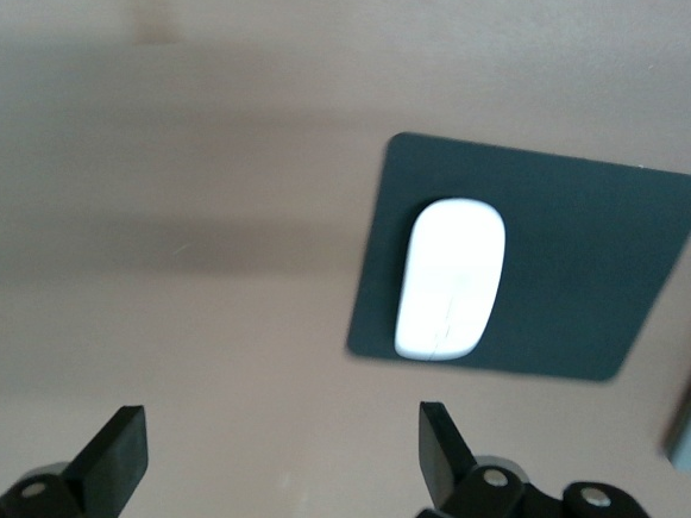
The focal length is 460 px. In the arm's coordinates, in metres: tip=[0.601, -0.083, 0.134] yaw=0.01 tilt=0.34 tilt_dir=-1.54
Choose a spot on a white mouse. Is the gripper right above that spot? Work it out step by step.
White mouse: pixel (454, 261)
Going straight down, the gripper lands at: (295, 239)
Gap right in the picture ≈ 0.097 m
Gap up in the picture ≈ -0.008 m
Picture right, in the arm's axes = (cos(yaw), sin(yaw)) = (cos(0.01), sin(0.01)) = (1.000, 0.010)
Picture up, in the arm's axes = (-sin(yaw), cos(yaw)) = (-0.010, 1.000)
Move = gap right * picture right + gap up * picture up = 0.097 * (1.000, 0.010) + (-0.008) * (-0.010, 1.000) = (0.097, -0.007) m
New position = tip + move = (0.601, -0.083) + (0.097, -0.007) = (0.698, -0.090) m
Distance to move = sqrt(0.097^2 + (-0.007)^2) = 0.097 m
Lined up (within 0.02 m)? 0.097 >= 0.02, so no
